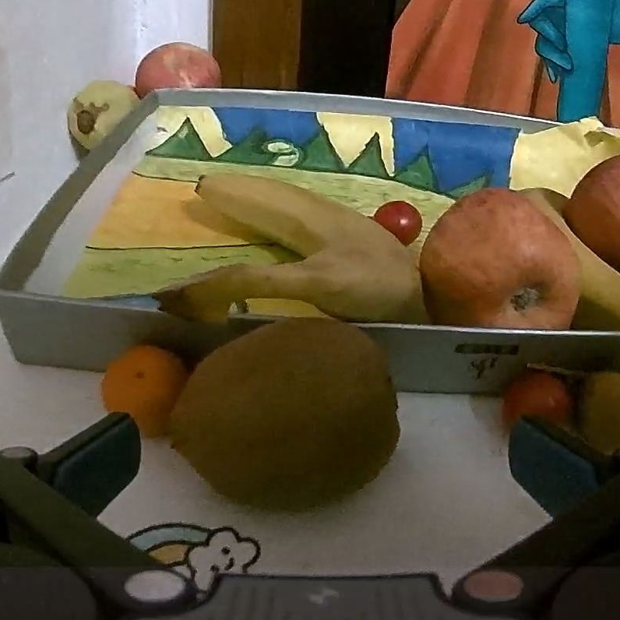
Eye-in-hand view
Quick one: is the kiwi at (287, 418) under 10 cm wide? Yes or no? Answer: yes
